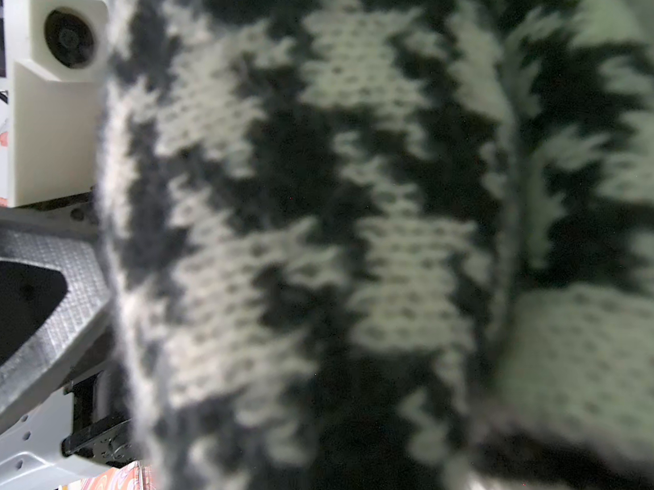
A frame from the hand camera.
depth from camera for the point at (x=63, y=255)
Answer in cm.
10.0 centimeters

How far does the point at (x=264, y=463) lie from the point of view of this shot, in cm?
4.6 centimeters

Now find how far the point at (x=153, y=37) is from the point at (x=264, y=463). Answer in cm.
5.1 centimeters

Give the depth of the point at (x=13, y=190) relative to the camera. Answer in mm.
125 millimeters

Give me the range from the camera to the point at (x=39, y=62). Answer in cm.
12.3 centimeters

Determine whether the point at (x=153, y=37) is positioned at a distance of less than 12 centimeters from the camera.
yes

